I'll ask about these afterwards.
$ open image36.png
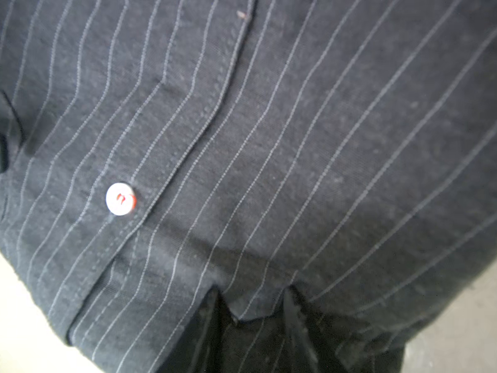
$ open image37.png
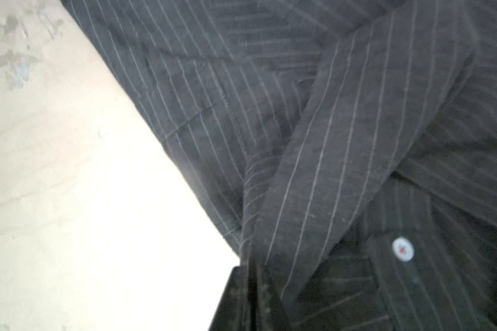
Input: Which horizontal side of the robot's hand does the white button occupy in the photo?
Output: right
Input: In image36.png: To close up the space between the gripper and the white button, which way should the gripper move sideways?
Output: left
